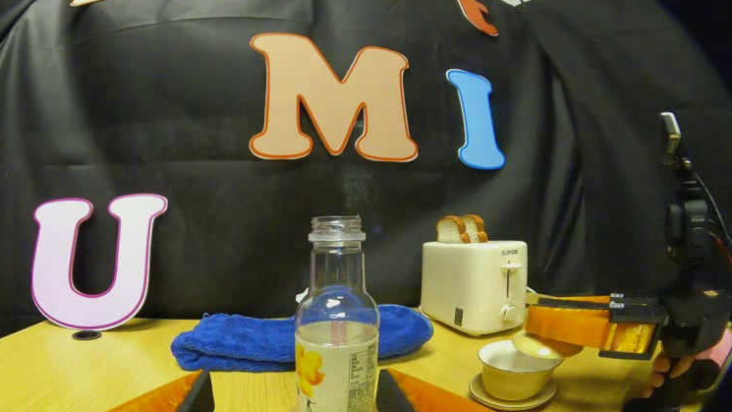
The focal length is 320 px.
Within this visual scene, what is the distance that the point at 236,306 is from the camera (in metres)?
0.512

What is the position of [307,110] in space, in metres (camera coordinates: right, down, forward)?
(-0.106, -0.212, 0.579)

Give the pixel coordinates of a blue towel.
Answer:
(255, 341)

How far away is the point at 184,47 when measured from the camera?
1.652 ft

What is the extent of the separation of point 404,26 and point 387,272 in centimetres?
69.6

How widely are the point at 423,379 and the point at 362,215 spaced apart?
1.226ft

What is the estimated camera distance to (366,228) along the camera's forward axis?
0.605m

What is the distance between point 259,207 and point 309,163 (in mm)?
132

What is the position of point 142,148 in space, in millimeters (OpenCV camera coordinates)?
(-402, -136, 469)

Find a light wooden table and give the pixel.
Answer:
(20, 390)

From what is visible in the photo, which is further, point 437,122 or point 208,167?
point 437,122

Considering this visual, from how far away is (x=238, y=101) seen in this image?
1.744 ft

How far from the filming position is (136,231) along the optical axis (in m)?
0.441

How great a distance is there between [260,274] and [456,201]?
0.448 m

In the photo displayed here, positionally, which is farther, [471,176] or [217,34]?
[471,176]

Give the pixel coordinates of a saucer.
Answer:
[513, 398]

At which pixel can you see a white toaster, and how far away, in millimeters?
[474,284], 434 millimeters

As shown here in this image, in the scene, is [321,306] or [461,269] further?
[461,269]

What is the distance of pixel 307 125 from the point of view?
580 millimetres

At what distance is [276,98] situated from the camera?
1.831 feet

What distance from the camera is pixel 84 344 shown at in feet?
0.882
